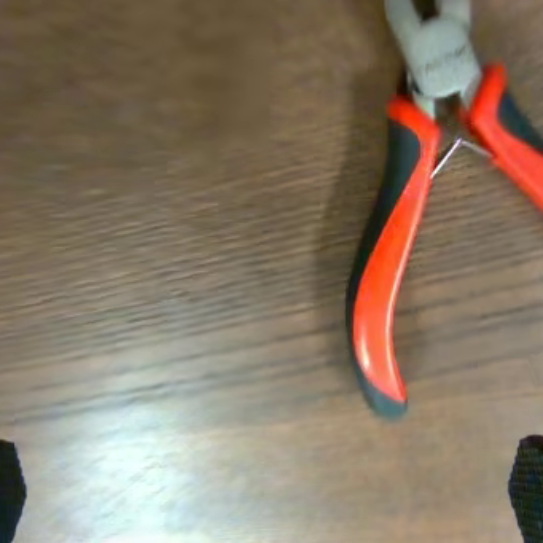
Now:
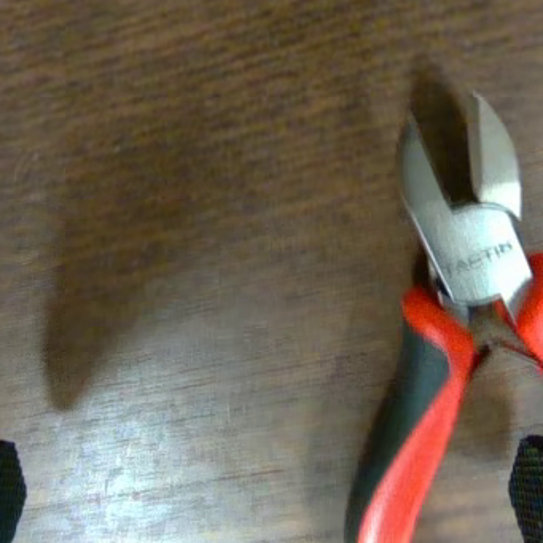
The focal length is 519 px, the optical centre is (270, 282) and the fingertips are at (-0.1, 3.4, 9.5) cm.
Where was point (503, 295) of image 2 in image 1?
[460, 90]
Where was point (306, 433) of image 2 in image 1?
[314, 235]
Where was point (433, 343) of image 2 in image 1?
[409, 130]
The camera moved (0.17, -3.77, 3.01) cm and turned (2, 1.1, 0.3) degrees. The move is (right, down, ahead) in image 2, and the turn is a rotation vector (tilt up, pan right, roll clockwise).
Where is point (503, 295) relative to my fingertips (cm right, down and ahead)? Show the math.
Match in image 1: (460, 90)
Lens distortion: small
Corrected for the turn = (460, 90) rotated by (-2, -1.1, -0.3) degrees = (446, 111)
Parallax in y = 111 − 295 = -184 px
Pixels from centre = 111 − 282 = -171 px
Depth = (focal length × move down − pixels from centre × move ahead) / parallax = (519 × (-3.77) − (-171) × 3.01) / (-184) = (-1956.63 − (-514.71)) / (-184) = -1441.92 / (-184) = 7.8 cm
Right of the camera = (x − centre x) × depth / focal length = (503 − 270) × 7.8 / 519 = 3.5 cm
Down from the camera = (y − centre y) × depth / focal length = (295 − 282) × 7.8 / 519 = 0.2 cm
Offset = (right, down, depth) − fingertips = (3.5, 0.2, 7.8) − (-0.1, 3.4, 9.5) = (3.6, -3.2, -1.7) cm
If I closed now, would that point be between the fingertips? no
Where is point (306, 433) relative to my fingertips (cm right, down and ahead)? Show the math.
Match in image 1: (314, 235)
Lens distortion: small
Corrected for the turn = (314, 235) rotated by (-2, -1.1, -0.3) degrees = (304, 253)
Parallax in y = 253 − 433 = -180 px
Pixels from centre = 253 − 282 = -29 px
Depth = (focal length × move down − pixels from centre × move ahead) / parallax = (519 × (-3.77) − (-29) × 3.01) / (-180) = (-1956.63 − (-87.29)) / (-180) = -1869.34 / (-180) = 10.4 cm
Right of the camera = (x − centre x) × depth / focal length = (306 − 270) × 10.4 / 519 = 0.7 cm
Down from the camera = (y − centre y) × depth / focal length = (433 − 282) × 10.4 / 519 = 3.0 cm
Offset = (right, down, depth) − fingertips = (0.7, 3.0, 10.4) − (-0.1, 3.4, 9.5) = (0.8, -0.4, 0.9) cm
If I closed now, would that point be between the fingertips? maybe
